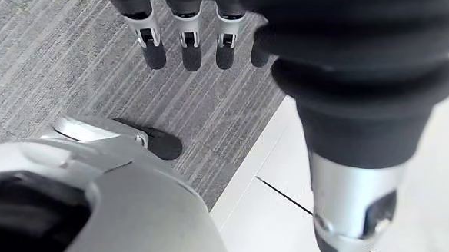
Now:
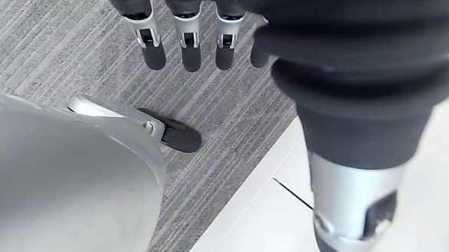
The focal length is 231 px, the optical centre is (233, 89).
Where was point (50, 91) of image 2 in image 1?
[14, 107]
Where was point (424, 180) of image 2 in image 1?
hidden
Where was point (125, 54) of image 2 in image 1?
[95, 63]
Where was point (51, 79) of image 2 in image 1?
[15, 95]
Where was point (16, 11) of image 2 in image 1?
out of view
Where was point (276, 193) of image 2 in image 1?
[260, 191]
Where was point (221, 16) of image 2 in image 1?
on the gripper
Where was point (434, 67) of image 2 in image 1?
on the gripper
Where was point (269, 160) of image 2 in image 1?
[251, 160]
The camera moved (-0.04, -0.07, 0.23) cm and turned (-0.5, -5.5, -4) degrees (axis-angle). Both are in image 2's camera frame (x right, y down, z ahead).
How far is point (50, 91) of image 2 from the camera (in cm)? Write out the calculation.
Match in image 1: (14, 107)
Lens distortion: small
Corrected for the turn = (14, 107) rotated by (0.5, 5.5, 4) degrees = (52, 90)
Parallax in x = 52 - 50 = 2 px, too small to triangulate
Depth by eye: about 50.1 cm
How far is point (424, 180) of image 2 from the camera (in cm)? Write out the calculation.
Match in image 1: hidden, so can't triangulate
Depth by eye: about 30.1 cm
